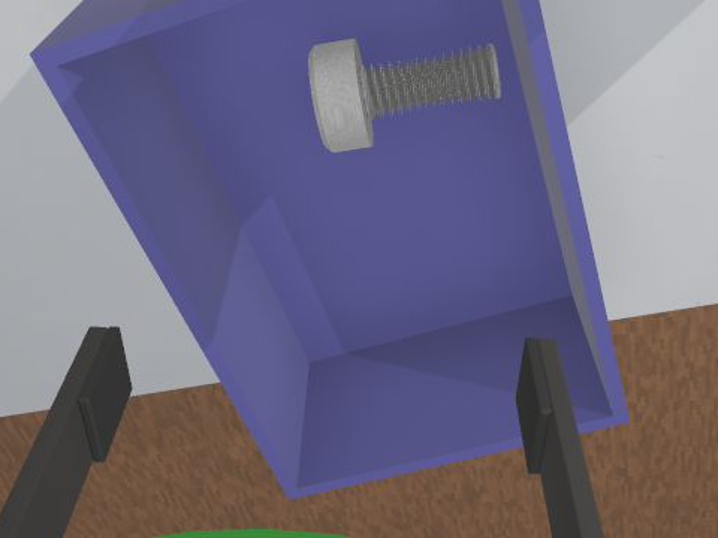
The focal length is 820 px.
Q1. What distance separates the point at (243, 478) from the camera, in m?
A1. Roughly 1.783 m from the viewpoint.

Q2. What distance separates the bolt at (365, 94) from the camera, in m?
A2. Roughly 0.282 m from the viewpoint.

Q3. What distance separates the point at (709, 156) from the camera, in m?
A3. Roughly 0.326 m from the viewpoint.

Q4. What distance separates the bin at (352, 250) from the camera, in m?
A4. Roughly 0.351 m from the viewpoint.

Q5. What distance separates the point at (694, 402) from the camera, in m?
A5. Roughly 1.639 m from the viewpoint.

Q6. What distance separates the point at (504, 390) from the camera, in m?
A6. Roughly 0.329 m from the viewpoint.

